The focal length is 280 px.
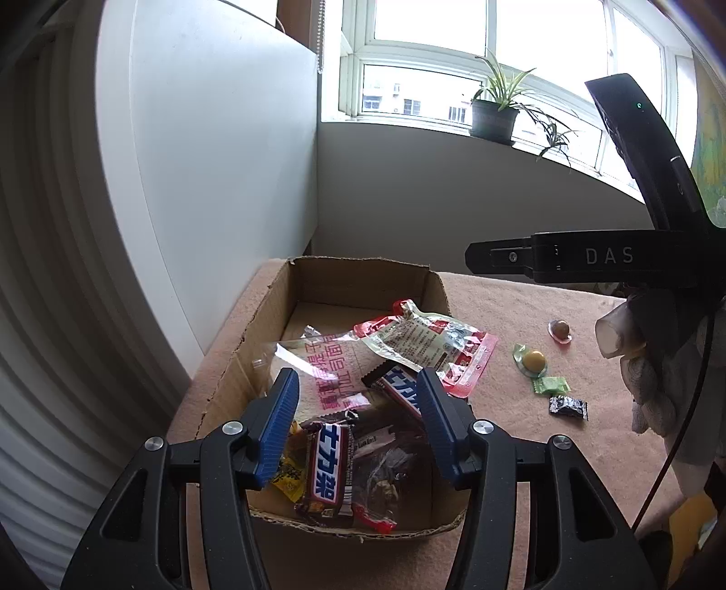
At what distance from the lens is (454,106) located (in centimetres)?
114.3

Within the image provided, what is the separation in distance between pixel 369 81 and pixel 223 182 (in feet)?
4.33

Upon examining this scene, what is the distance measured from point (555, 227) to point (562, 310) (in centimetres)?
56.9

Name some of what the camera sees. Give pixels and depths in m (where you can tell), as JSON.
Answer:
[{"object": "cardboard box", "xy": [290, 290], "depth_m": 0.308}, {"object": "clear pink-lettered bag", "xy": [327, 363]}, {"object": "chocolate bar", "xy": [327, 467], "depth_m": 0.148}]

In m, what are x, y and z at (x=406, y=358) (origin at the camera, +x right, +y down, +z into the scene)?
(0.036, 0.042, 0.201)

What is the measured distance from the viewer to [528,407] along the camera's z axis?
0.743 ft

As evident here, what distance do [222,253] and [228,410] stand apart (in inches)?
7.83

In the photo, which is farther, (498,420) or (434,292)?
(434,292)

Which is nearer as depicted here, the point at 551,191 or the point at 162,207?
the point at 162,207

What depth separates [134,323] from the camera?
0.625 ft

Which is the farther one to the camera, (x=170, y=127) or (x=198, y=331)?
(x=198, y=331)

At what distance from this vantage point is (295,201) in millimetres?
568

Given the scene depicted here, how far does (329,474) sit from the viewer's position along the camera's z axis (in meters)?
0.15

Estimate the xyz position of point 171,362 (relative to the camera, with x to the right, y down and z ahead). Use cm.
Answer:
(-18.0, 5.9, 22.1)

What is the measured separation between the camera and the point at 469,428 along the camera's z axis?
7.2 centimetres

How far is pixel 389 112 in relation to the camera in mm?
1216

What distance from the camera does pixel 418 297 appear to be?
319mm

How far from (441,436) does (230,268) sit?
32.5 centimetres
